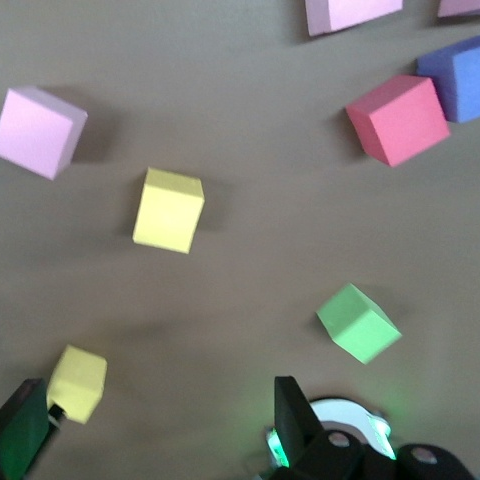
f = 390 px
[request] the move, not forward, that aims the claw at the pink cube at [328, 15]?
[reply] 13.1 cm right, then 23.0 cm up
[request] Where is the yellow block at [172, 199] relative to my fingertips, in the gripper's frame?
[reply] 0.2 cm left, then 7.5 cm up, then 22.7 cm forward
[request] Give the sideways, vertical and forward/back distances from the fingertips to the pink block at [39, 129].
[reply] 11.9 cm left, then 13.8 cm up, then 19.9 cm forward
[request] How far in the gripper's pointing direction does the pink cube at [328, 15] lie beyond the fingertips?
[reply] 18.4 cm
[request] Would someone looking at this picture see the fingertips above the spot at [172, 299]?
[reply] nope
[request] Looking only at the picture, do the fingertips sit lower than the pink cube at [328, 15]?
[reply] yep
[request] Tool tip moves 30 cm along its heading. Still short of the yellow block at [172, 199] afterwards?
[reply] nope
